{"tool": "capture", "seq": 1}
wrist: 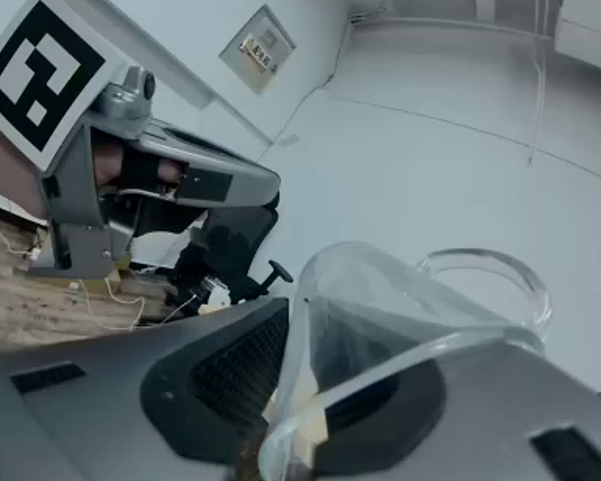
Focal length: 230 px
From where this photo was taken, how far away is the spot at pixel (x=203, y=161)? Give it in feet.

About 0.4 ft

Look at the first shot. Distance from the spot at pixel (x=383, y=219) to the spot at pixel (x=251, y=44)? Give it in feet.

About 4.9 ft

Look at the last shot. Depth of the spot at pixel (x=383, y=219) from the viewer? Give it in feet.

About 4.6 ft

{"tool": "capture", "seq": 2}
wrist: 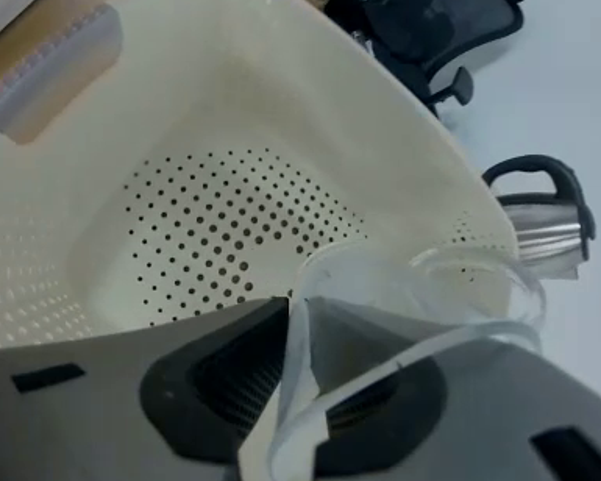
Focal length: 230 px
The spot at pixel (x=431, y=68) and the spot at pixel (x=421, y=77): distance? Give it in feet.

About 0.2 ft

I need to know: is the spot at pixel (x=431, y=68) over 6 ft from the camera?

No

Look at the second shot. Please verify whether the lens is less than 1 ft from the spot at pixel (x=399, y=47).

No

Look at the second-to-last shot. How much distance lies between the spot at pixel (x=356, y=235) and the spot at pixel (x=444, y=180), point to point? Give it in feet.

About 2.1 ft

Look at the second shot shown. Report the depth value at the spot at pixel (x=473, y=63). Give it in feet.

About 2.1 ft

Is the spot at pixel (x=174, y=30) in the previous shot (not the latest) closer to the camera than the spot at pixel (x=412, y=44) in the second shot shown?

No

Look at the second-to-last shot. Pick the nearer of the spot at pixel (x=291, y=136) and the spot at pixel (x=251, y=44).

The spot at pixel (x=251, y=44)

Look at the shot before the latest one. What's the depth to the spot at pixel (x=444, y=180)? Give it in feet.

About 4.1 ft

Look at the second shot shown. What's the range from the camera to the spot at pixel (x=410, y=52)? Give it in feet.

About 2.2 ft

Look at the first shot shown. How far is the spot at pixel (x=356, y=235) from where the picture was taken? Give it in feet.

About 4.9 ft

